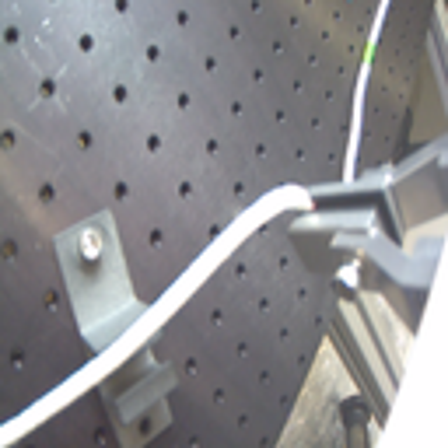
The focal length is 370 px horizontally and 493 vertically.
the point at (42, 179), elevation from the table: 0.0 centimeters
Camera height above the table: 15.7 centimeters
